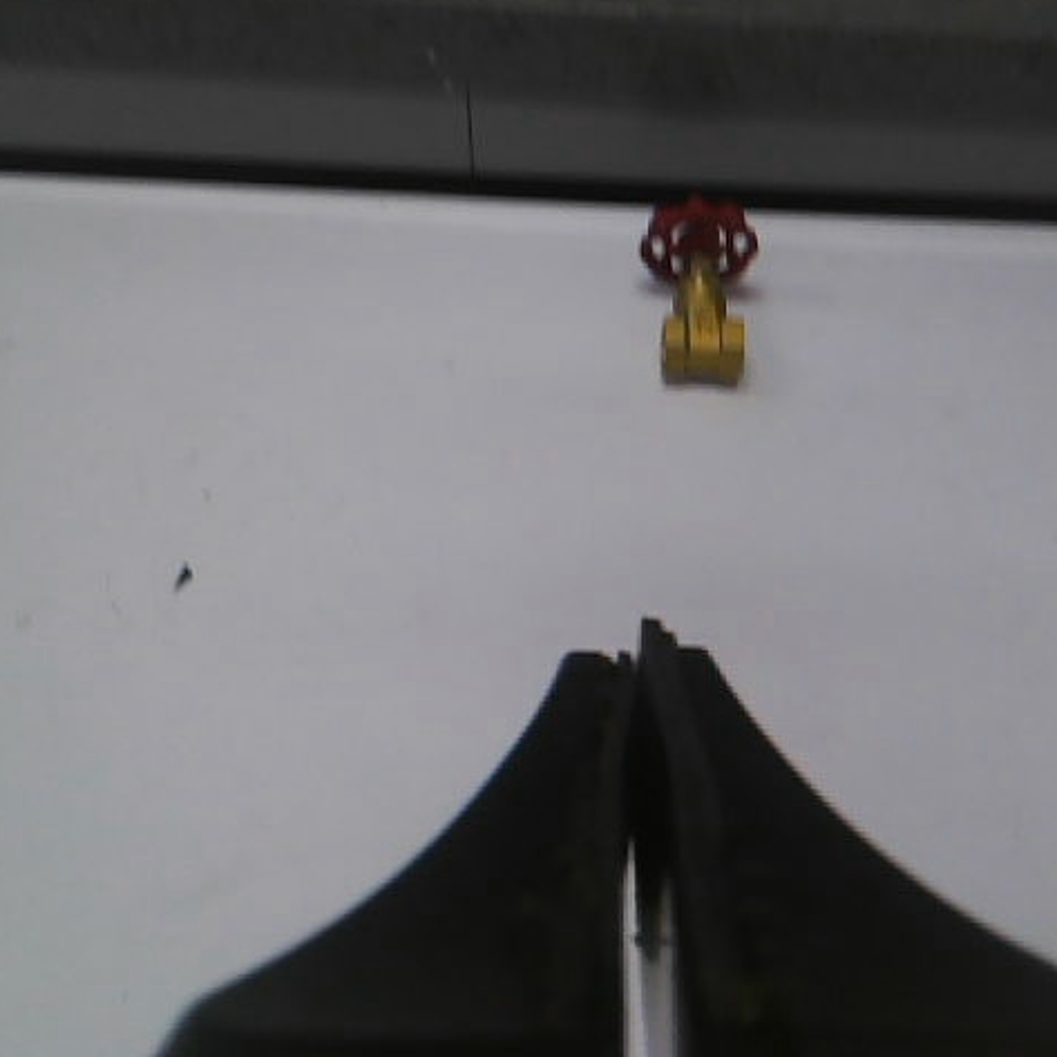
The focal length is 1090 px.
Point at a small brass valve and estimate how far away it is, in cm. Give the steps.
Position in the image: (702, 242)
Edge pixels: (689, 380), (702, 199)
Size in the image = sqrt((702 - 689)^2 + (380 - 199)^2) = 181 px
Real size: about 7.9 cm
Depth = focal length * real size / size in the image = 1090 * 7.9 / 181 = 47.6 cm
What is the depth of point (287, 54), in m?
0.494
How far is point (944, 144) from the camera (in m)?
0.519
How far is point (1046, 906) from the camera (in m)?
0.323
